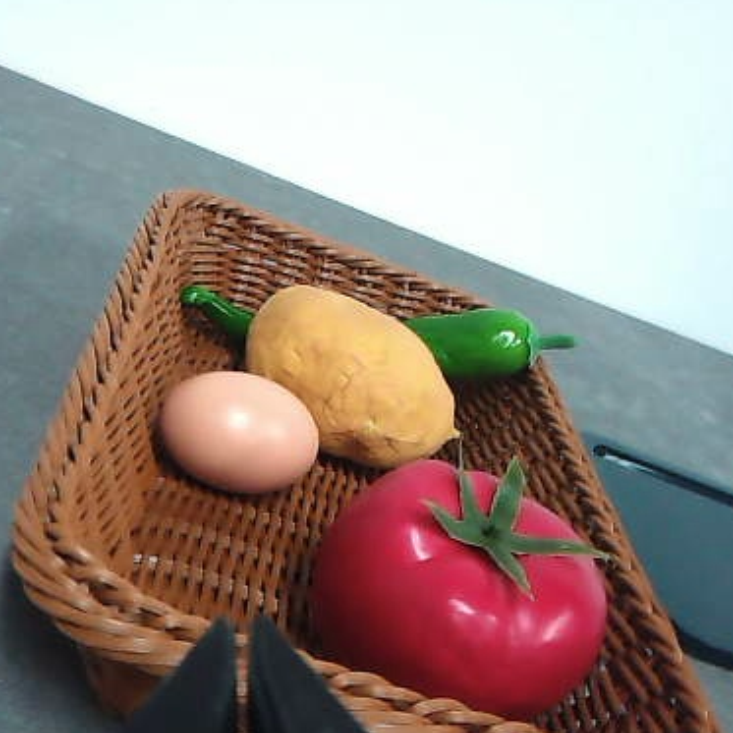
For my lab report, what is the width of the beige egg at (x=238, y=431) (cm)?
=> approx. 5.8 centimetres
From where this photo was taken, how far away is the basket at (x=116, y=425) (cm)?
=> approx. 27.2 centimetres
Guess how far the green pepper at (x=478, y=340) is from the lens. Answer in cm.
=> approx. 40.2 centimetres
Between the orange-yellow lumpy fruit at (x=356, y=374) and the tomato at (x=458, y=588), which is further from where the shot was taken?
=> the orange-yellow lumpy fruit
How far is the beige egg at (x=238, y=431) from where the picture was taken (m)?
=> approx. 0.311 metres
